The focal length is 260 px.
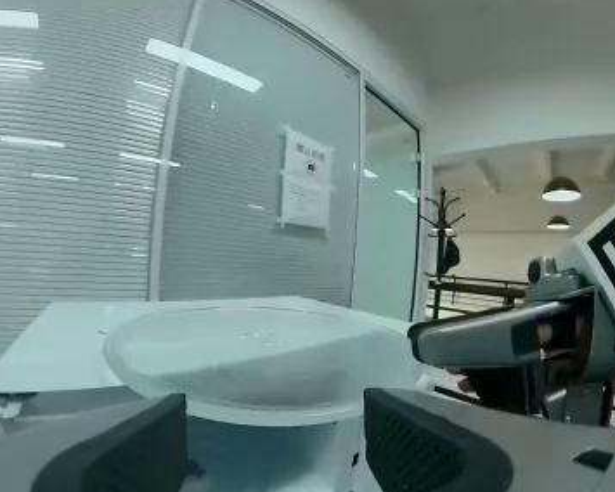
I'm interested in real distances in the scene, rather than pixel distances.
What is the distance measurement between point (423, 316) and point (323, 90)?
1867 millimetres

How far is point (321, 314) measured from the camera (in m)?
0.374

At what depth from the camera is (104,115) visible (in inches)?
26.43

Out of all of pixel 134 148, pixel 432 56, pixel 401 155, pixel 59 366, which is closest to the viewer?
pixel 59 366

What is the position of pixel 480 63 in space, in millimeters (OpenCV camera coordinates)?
(1572, -1641, 1908)

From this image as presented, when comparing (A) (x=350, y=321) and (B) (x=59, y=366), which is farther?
(A) (x=350, y=321)

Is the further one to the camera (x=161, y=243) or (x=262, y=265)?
(x=262, y=265)

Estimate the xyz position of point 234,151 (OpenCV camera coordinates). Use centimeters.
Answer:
(-28.6, -38.5, 100.2)

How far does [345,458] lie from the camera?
10.34 inches

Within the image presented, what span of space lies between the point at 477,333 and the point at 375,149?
174.5cm

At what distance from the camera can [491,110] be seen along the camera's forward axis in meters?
1.862

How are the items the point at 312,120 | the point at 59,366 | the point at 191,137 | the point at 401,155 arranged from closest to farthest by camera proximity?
the point at 59,366 → the point at 191,137 → the point at 312,120 → the point at 401,155

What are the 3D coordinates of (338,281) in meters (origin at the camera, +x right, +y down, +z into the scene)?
(0.172, 0.193, 1.419)

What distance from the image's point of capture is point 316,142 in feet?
4.240

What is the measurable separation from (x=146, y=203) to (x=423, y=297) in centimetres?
211.2

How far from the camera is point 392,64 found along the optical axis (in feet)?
6.010

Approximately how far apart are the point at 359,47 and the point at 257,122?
1.115m

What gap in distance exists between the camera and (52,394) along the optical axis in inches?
3.60

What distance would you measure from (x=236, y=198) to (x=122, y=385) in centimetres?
94.6

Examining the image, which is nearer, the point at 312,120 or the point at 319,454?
the point at 319,454

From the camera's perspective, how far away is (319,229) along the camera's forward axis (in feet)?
4.301

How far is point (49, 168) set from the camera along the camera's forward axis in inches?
22.17

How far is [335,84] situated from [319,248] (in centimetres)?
96.5
